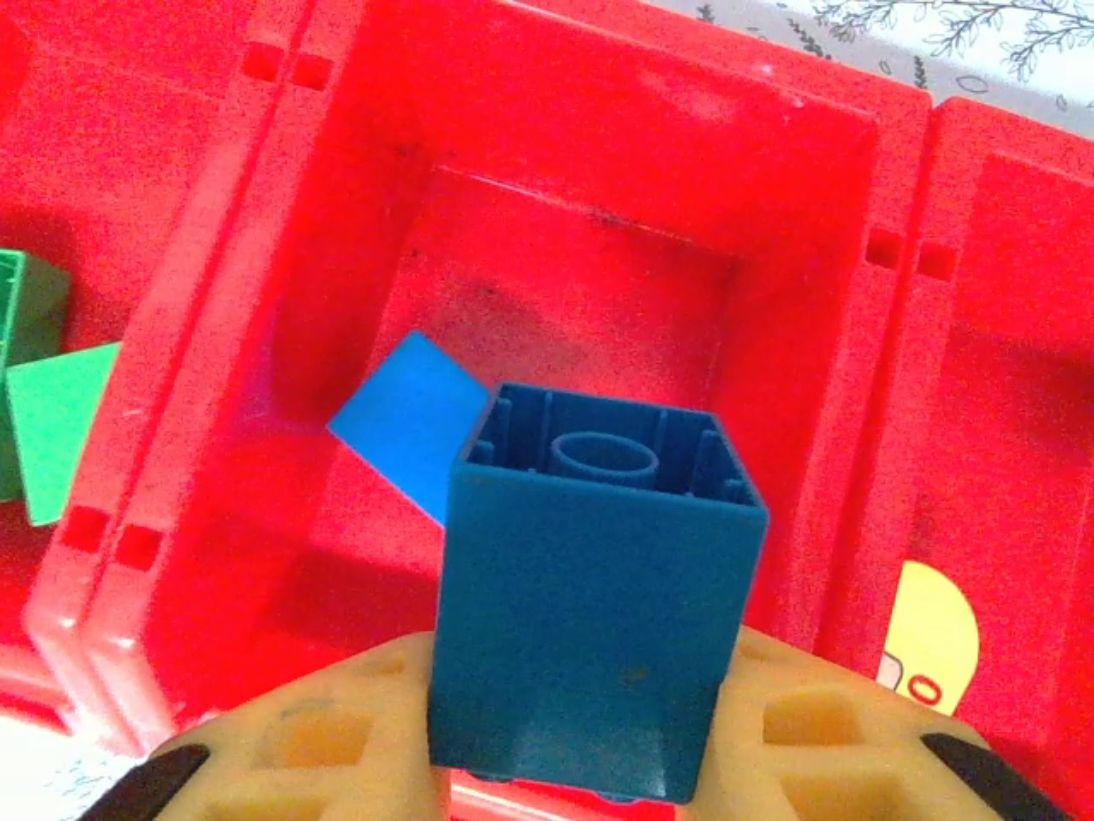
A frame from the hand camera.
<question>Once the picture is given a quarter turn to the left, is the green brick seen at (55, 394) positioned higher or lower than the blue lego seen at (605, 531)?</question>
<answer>lower</answer>
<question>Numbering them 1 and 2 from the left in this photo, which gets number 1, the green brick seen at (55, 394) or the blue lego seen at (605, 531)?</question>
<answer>the green brick</answer>
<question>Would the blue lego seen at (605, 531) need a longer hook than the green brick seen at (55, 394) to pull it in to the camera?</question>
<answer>no</answer>
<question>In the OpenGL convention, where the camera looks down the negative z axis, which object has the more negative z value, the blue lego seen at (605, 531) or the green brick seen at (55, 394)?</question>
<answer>the green brick</answer>
